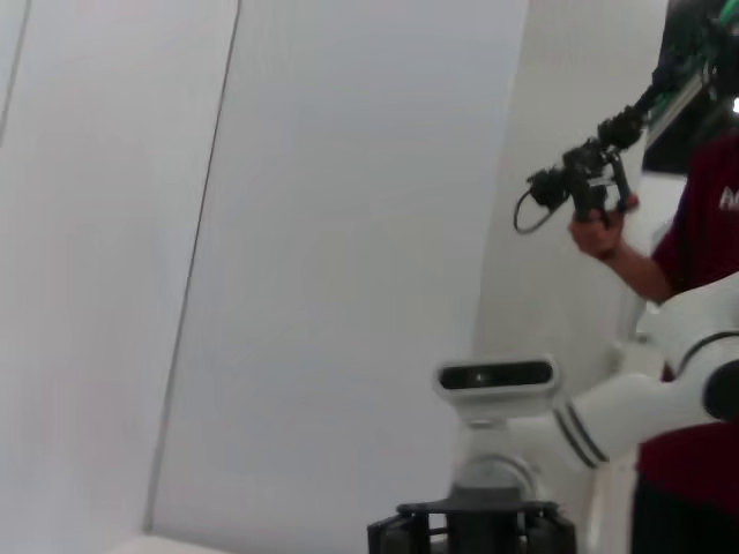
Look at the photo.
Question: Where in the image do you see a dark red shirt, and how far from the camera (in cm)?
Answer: column 695, row 237, 115.1cm

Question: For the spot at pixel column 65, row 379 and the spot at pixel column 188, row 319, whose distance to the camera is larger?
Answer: The spot at pixel column 188, row 319

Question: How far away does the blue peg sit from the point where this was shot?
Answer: No blue peg visible

